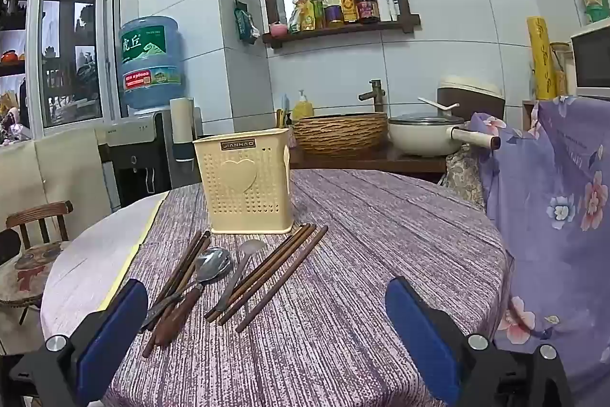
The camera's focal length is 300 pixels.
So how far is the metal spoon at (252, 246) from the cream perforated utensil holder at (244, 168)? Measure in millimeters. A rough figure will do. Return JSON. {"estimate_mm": 114}
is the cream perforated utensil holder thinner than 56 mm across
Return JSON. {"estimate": false}
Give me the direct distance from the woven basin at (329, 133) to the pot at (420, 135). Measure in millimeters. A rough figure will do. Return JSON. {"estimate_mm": 312}
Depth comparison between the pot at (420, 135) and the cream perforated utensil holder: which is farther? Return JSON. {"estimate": "pot"}
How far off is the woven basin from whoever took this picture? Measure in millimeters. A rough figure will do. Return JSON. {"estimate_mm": 985}
